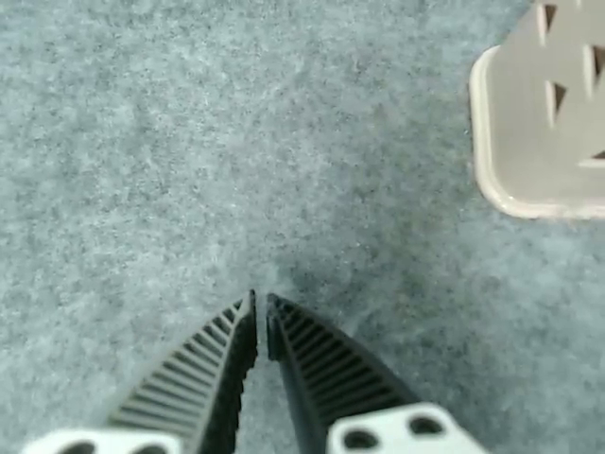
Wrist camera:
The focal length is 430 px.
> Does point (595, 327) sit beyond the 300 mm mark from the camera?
No
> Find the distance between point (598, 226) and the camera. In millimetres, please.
155 mm
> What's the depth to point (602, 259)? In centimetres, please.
15.4 cm
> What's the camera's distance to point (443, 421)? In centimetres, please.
7.1 cm
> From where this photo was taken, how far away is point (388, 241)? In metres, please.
0.152 m
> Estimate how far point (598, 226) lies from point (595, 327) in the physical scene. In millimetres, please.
36 mm
